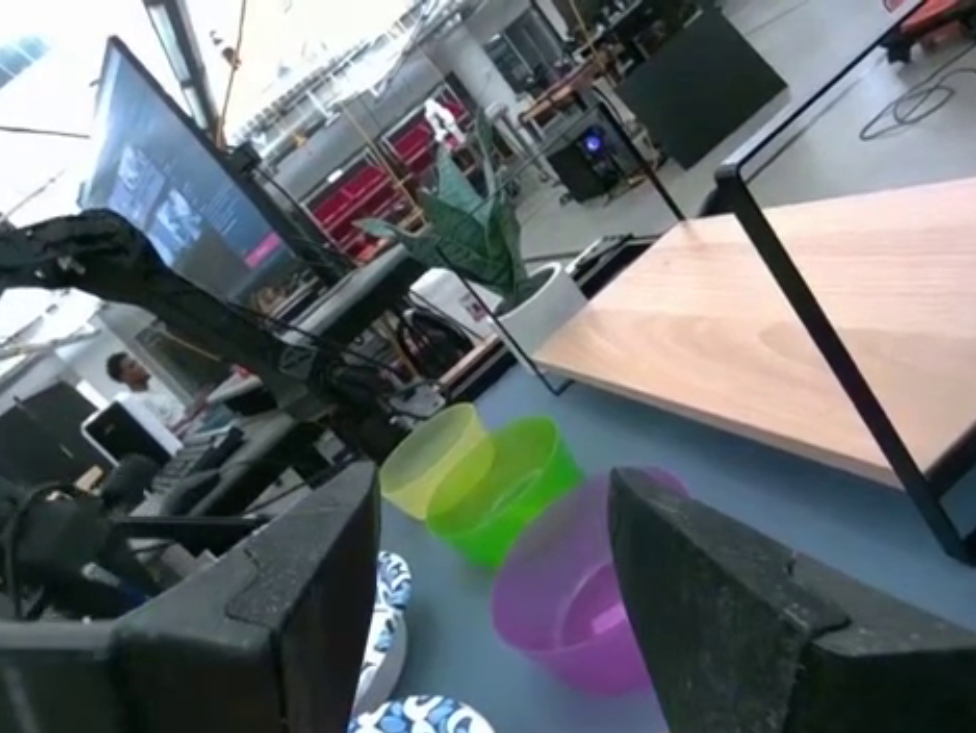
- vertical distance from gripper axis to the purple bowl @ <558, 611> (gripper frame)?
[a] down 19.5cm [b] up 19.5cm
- [a]
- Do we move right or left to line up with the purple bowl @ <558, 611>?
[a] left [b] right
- [b]
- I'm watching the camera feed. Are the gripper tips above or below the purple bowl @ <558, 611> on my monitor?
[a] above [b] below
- [a]
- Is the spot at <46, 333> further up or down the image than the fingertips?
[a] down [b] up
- [b]
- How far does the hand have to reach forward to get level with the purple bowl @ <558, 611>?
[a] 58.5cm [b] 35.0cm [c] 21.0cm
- [c]
